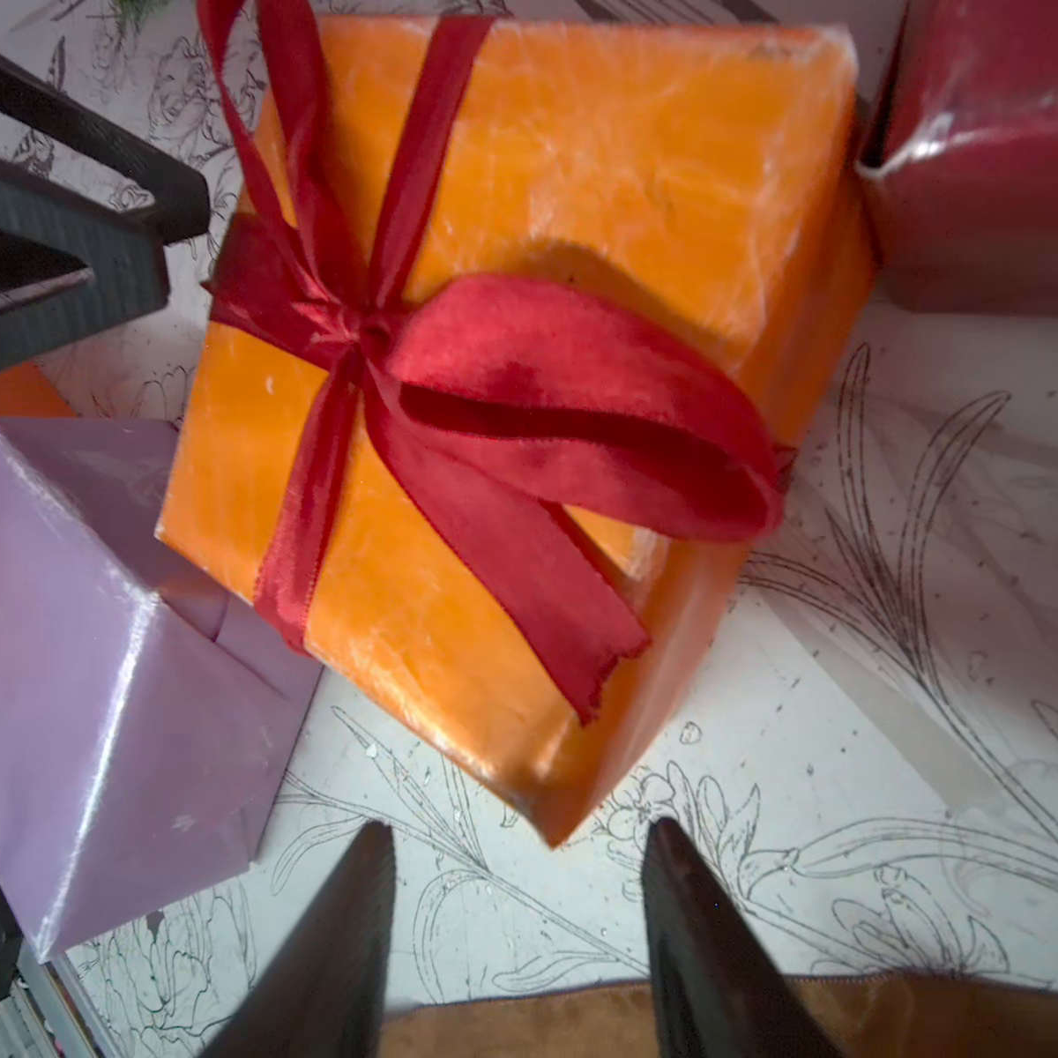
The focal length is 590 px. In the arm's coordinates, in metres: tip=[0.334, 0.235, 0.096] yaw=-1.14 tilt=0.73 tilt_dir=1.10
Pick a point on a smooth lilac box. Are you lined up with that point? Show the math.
Smooth lilac box: at (115, 696)
Where the gripper would land if lowered straight down: (552, 828)
Offset right in the picture: about -0.142 m
Offset up in the picture: about 0.008 m
Picture right, in the arm's axes = (cos(yaw), sin(yaw)) = (cos(-1.14), sin(-1.14)) = (0.418, -0.909)
Picture up, in the arm's axes = (-sin(yaw), cos(yaw)) = (0.909, 0.418)
Move = offset right * picture right + offset up * picture up = -0.142 * (0.418, -0.909) + 0.008 * (0.909, 0.418) = (-0.052, 0.132) m
New position = tip + move = (0.334, 0.235) + (-0.052, 0.132) = (0.282, 0.367) m
Length of the move = sqrt((-0.052)^2 + 0.132^2) = 0.142 m
Lined up (within 0.02 m)? 0.142 >= 0.02, so no
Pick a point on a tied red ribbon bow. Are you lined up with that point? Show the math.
Tied red ribbon bow: at (539, 406)
Where the gripper would land if lowered straight down: (552, 828)
Offset right in the picture: about 0.007 m (as if seen from straight overhead; perspective puts the point's pixel left of the landing spot)
Offset up in the picture: about 0.066 m
Picture right, in the arm's axes = (cos(yaw), sin(yaw)) = (cos(-1.14), sin(-1.14)) = (0.418, -0.909)
Picture up, in the arm's axes = (-sin(yaw), cos(yaw)) = (0.909, 0.418)
Move = offset right * picture right + offset up * picture up = 0.007 * (0.418, -0.909) + 0.066 * (0.909, 0.418) = (0.063, 0.021) m
New position = tip + move = (0.334, 0.235) + (0.063, 0.021) = (0.397, 0.256) m
Length of the move = sqrt(0.063^2 + 0.021^2) = 0.066 m
Lined up (within 0.02 m)? 0.066 >= 0.02, so no
